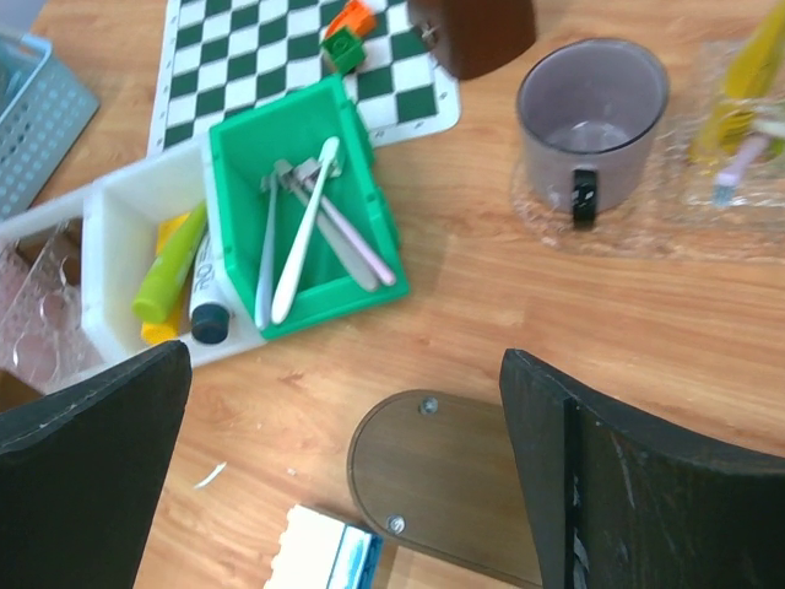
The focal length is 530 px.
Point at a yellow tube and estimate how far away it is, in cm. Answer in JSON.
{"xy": [753, 68], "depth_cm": 28.5}
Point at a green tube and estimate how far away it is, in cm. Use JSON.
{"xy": [157, 295], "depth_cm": 40.1}
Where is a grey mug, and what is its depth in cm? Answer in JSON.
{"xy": [595, 86], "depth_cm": 37.0}
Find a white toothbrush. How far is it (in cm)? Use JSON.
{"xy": [298, 252], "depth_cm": 40.7}
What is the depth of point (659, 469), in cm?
6.9
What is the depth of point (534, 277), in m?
0.393
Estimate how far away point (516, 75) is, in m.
0.460
